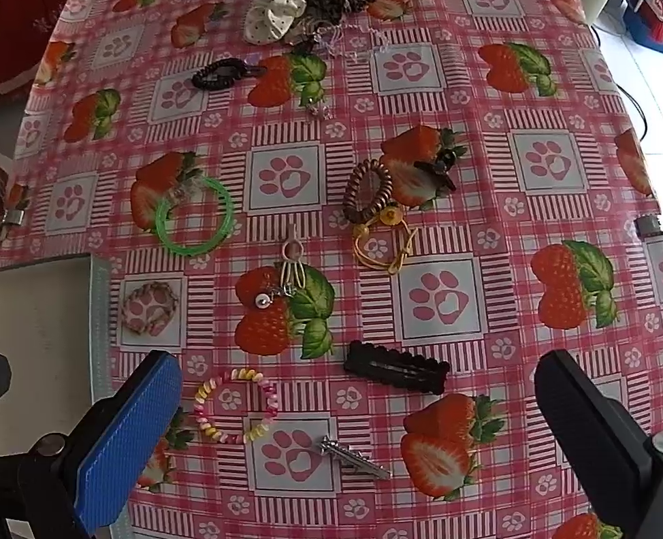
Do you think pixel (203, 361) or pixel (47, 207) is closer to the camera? Pixel (203, 361).
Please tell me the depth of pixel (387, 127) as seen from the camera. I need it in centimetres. Approximately 38.3cm.
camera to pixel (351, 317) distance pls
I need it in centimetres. Approximately 33.9cm.
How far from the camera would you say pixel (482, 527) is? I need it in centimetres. Approximately 27.9cm.
